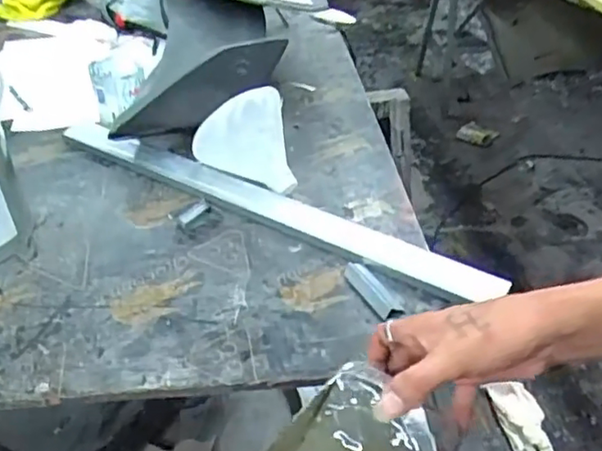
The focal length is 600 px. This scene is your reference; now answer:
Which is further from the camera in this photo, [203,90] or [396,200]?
[203,90]

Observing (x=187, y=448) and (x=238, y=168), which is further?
(x=187, y=448)

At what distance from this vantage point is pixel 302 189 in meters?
0.859

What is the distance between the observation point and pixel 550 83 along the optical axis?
2.611 meters

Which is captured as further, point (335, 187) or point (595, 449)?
point (595, 449)

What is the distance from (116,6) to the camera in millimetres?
1345

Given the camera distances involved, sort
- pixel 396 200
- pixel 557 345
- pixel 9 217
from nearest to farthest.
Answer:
1. pixel 557 345
2. pixel 9 217
3. pixel 396 200

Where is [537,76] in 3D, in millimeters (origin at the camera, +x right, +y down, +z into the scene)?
(1006, -636, 2636)

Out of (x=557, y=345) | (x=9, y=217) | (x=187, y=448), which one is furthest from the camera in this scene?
(x=187, y=448)

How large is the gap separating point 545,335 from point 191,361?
1.221 ft

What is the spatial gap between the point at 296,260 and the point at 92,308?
0.252m

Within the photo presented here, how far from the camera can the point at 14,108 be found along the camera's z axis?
3.464 feet

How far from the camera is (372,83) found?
8.938 feet

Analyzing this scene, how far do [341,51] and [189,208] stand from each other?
566mm

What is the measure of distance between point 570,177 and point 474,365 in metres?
2.125

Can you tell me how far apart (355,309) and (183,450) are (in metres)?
0.941

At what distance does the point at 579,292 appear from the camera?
0.408 meters

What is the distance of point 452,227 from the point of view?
6.874ft

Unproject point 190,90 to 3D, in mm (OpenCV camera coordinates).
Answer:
(-178, -217, 961)

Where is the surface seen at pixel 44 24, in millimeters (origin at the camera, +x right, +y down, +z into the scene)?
(-597, -467, 1373)

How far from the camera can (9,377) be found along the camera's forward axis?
0.624m

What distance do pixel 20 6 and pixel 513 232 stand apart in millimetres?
1647

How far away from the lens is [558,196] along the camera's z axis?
2219 mm
